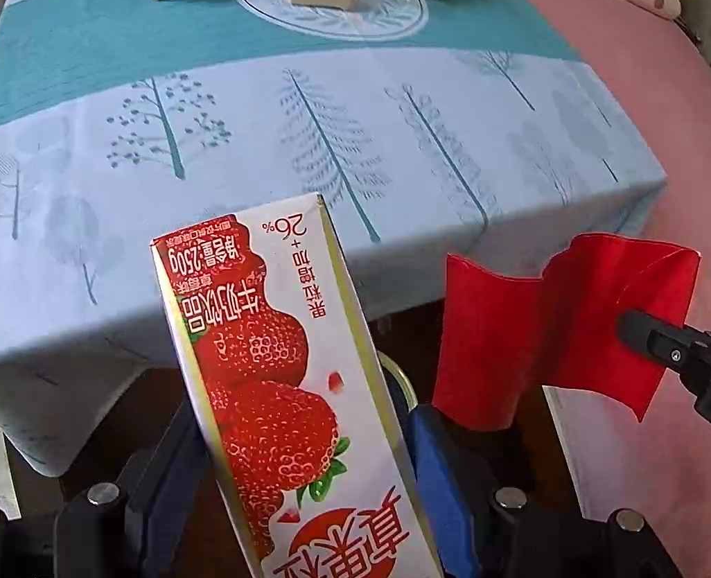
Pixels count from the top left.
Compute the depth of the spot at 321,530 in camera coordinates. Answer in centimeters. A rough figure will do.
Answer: 10
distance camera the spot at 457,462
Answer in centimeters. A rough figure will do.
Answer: 9
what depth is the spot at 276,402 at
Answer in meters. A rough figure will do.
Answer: 0.10
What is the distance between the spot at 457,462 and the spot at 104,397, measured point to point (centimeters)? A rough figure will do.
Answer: 33
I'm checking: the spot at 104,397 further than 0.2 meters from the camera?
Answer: yes
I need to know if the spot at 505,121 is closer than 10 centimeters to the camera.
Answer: no
